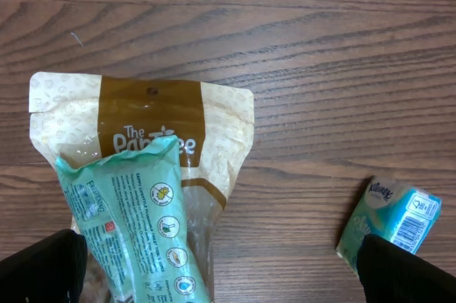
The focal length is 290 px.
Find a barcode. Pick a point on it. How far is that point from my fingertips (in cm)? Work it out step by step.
Where the fingertips would meet: pixel (216, 246), depth ≈ 9.5 cm
Barcode: pixel (412, 227), depth ≈ 19.0 cm
Ahead = object depth - fingertip depth = 19.0 - 9.5 = 9.5 cm
Right of the fingertips ≈ 13.1 cm
Down from the fingertips ≈ 2.1 cm
Straight-line distance = sqrt(ahead^2 + right^2 + down^2) = sqrt(9.5^2 + 13.1^2 + 2.1^2) = 16.3 cm
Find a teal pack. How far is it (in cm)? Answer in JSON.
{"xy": [396, 212], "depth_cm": 19.4}
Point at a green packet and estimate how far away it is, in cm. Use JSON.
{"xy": [124, 193], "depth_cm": 15.8}
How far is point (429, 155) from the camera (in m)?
0.244
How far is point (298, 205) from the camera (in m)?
0.239
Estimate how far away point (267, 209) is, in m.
0.237
